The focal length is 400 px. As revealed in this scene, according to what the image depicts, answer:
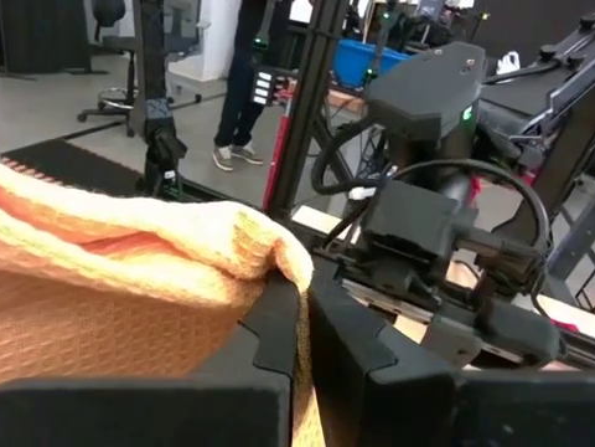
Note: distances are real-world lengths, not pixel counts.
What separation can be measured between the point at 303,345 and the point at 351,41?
7.336 ft

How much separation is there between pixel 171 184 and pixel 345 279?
53.7cm

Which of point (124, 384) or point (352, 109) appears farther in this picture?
point (352, 109)

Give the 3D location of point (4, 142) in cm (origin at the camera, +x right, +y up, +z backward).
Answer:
(-174.5, 48.4, -227.3)

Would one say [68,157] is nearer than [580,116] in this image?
No

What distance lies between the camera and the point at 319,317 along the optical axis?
0.08 meters

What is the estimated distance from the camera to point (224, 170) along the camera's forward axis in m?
2.61

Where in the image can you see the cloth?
[112,279]

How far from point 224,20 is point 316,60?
3.75 meters

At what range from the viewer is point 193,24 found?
3.50 metres

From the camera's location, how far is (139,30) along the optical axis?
59.7cm

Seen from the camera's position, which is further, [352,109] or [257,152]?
[257,152]

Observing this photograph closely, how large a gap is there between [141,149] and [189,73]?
160.1 cm

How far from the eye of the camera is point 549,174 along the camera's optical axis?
522 millimetres

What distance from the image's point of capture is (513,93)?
1.123ft

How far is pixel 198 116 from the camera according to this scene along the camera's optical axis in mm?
3441

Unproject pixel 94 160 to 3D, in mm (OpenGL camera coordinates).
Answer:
(-1221, 378, -2349)

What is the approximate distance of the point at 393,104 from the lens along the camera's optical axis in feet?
0.81
